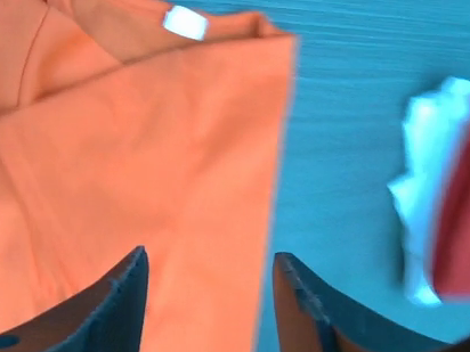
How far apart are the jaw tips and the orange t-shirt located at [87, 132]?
around 17.5 centimeters
